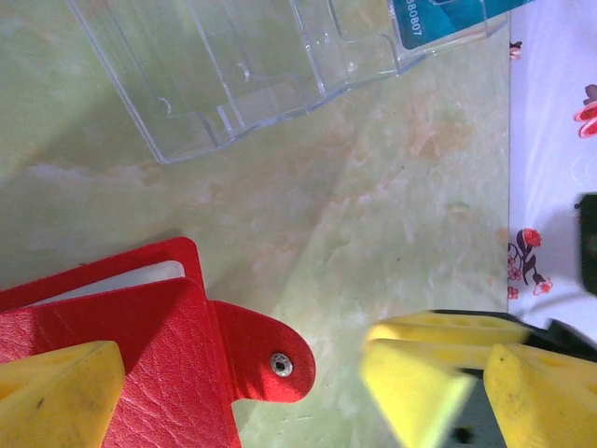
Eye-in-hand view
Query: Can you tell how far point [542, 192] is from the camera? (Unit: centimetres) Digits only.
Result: 55.8
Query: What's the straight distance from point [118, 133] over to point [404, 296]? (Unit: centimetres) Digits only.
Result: 24.0
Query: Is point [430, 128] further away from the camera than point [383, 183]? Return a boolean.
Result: true
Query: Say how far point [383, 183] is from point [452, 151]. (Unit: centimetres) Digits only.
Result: 14.5
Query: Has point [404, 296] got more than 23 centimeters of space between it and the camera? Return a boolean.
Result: true
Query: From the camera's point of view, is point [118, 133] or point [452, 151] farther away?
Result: point [452, 151]
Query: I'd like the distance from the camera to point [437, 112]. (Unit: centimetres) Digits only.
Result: 33.8
